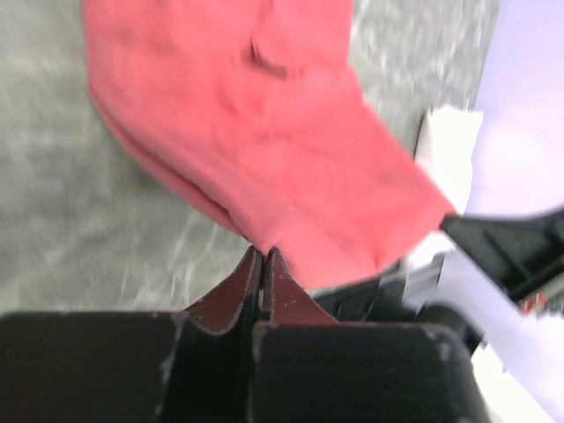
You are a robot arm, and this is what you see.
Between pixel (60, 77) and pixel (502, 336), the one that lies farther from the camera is pixel (502, 336).
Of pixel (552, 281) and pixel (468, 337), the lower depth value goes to pixel (552, 281).
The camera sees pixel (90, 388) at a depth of 0.030 m.
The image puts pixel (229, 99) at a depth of 0.263 m.
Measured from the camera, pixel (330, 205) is 0.285 m away.
